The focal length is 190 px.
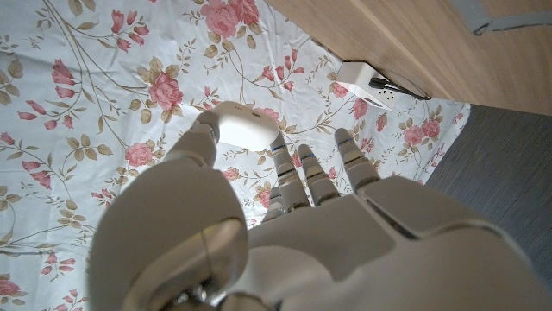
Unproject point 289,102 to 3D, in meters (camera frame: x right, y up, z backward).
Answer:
(0.040, 0.120, -0.436)

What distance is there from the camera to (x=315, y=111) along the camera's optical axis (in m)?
0.466

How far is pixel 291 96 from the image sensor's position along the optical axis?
432 millimetres

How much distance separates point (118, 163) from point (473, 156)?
1.799 m

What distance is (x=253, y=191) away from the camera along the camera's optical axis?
49.5cm

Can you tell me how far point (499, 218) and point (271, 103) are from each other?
1.482 metres

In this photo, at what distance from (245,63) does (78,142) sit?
1.109ft

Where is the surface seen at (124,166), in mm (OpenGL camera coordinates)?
(-295, -12, -385)

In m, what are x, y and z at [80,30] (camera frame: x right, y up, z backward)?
(-0.295, 0.183, -0.296)

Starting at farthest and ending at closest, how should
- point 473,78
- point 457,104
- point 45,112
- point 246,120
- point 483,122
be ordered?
point 483,122, point 457,104, point 45,112, point 473,78, point 246,120

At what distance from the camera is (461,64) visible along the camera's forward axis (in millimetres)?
256

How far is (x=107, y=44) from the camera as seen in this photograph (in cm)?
31.0

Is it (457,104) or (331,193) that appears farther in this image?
(457,104)

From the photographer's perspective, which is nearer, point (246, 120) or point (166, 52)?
point (246, 120)

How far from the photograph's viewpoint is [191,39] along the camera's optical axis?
0.336 m

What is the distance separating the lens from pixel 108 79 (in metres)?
0.328

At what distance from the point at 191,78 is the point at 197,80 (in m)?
0.011

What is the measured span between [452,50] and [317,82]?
23.8 cm

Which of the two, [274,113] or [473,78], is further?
[274,113]

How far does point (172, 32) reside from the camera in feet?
1.064

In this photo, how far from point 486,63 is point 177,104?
46.2cm

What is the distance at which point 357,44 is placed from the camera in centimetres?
34.1

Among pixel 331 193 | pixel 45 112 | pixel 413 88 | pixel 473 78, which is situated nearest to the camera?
pixel 331 193
